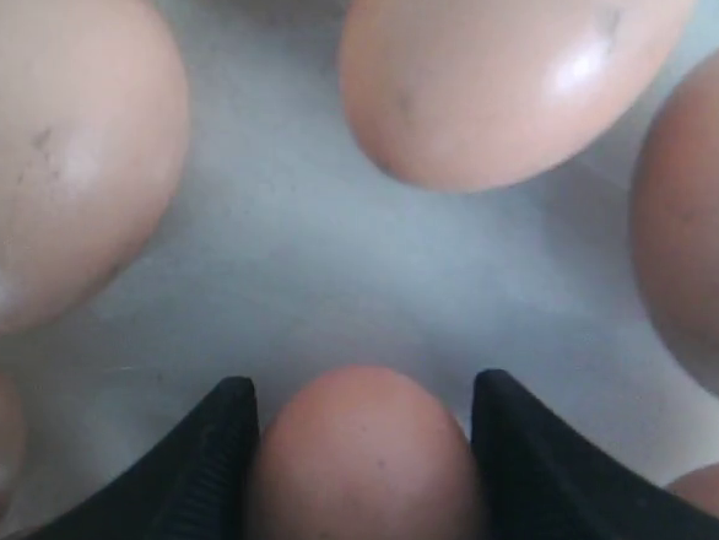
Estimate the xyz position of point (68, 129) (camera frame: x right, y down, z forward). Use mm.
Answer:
(-38, -18, 78)

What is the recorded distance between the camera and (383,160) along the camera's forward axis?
0.091 metres

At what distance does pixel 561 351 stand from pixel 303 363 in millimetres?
56

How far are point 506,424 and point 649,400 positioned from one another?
0.182 feet

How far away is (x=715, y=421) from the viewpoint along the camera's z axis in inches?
5.44

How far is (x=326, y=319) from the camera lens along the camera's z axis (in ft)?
0.420

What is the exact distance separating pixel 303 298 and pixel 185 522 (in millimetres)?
56

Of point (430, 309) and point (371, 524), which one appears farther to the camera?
point (430, 309)

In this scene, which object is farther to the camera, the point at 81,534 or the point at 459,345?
the point at 459,345

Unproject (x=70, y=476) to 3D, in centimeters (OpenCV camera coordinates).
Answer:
(-6.1, 4.3, 13.0)

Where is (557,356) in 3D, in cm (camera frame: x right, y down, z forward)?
(4.3, 1.9, 13.2)

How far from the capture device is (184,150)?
0.317 feet

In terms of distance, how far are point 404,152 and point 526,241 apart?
0.051 metres

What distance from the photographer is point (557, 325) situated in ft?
0.430

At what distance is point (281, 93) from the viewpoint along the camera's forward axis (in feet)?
0.391

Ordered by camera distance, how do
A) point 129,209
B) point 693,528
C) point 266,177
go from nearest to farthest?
point 693,528 → point 129,209 → point 266,177

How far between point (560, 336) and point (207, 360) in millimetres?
75

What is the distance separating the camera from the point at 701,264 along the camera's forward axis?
0.090 meters

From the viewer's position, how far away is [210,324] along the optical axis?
0.127 m

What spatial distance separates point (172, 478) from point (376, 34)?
0.066m

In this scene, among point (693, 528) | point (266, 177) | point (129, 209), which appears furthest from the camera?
point (266, 177)

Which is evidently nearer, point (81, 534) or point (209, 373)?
point (81, 534)

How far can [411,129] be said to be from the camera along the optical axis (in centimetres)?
8.5
